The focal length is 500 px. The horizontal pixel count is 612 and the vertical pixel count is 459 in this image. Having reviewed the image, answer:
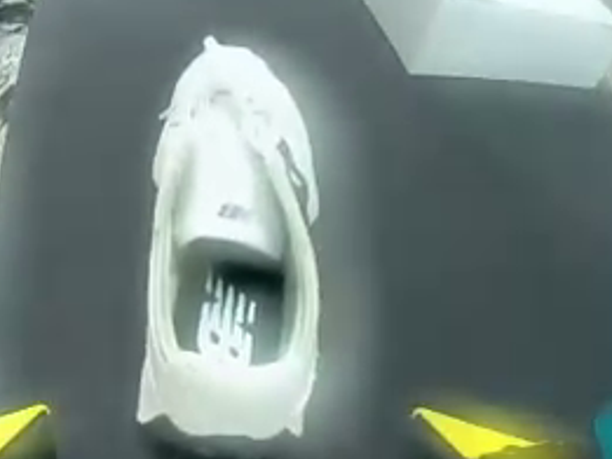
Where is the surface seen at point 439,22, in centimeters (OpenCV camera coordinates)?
(12.6, -18.8, 41.4)

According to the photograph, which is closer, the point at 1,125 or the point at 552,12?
the point at 552,12

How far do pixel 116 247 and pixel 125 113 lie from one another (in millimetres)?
125

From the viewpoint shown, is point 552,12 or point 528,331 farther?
point 552,12

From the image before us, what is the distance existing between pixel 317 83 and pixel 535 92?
26.3cm

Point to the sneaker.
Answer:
(233, 247)

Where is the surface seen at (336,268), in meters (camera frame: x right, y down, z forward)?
(0.021, 0.026, 0.334)

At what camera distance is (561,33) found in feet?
1.486

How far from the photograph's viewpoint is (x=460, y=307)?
33.7cm

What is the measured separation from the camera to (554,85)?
0.526 metres

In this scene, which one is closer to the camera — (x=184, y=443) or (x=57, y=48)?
(x=184, y=443)

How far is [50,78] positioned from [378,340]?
13.71 inches

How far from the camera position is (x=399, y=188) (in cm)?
38.3

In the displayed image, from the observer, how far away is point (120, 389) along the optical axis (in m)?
0.262

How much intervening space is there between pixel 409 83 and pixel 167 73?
0.226 meters

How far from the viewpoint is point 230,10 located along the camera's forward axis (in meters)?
0.474

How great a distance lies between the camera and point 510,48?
0.458 meters

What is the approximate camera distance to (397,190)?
0.381 meters
